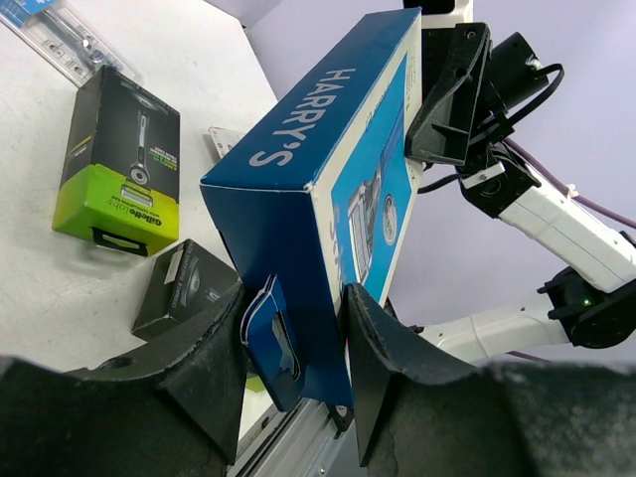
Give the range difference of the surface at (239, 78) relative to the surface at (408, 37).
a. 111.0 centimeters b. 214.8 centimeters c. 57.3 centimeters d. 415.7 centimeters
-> c.
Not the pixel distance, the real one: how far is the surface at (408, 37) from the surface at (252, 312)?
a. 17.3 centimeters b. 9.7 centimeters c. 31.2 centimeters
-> a.
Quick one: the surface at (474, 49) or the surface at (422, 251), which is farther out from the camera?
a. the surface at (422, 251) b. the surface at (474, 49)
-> a.
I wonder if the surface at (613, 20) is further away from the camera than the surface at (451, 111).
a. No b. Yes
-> b.
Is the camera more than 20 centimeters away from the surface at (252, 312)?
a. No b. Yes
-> a.
